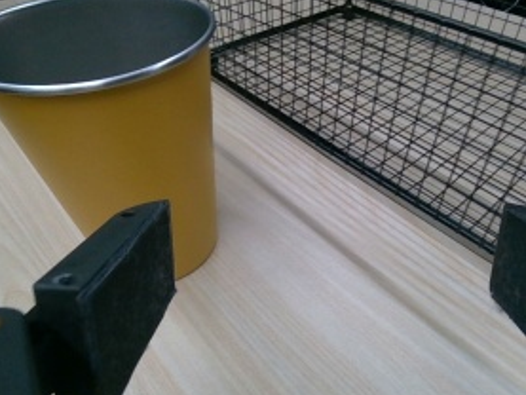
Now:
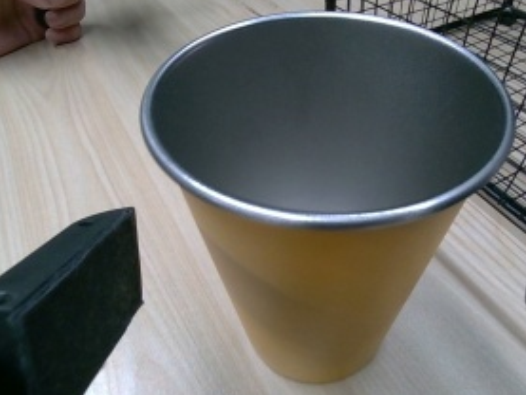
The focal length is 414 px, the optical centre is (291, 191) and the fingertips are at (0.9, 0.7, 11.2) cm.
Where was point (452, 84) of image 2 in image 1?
[194, 25]
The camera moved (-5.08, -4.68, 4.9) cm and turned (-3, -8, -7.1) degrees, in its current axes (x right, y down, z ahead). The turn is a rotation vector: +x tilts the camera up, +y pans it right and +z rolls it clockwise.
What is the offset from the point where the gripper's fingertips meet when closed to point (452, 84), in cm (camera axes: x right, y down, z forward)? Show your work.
Match in image 1: (194, 25)
Lens distortion: small
With the camera's turn undone = (194, 25) rotated by (3, 8, 7.1) degrees = (274, -4)
Parallax in x = 274 − 452 = -178 px
Pixels from centre = 274 − 291 = -17 px
Depth = (focal length × move right − pixels from centre × move ahead) ÷ parallax = (414 × (-5.08) − (-17) × 4.9) ÷ (-178) = (-2103.12 − (-83.3)) ÷ (-178) = -2019.82 ÷ (-178) = 11.3 cm
Right of the camera = (x − centre x) × depth ÷ focal length = (452 − 291) × 11.3 ÷ 414 = 4.4 cm
Down from the camera = (y − centre y) × depth ÷ focal length = (84 − 191) × 11.3 ÷ 414 = -2.9 cm
Offset = (right, down, depth) − fingertips = (4.4, -2.9, 11.3) − (0.9, 0.7, 11.2) = (3.5, -3.6, 0.1) cm
Would the fingertips close on that exact spot? no
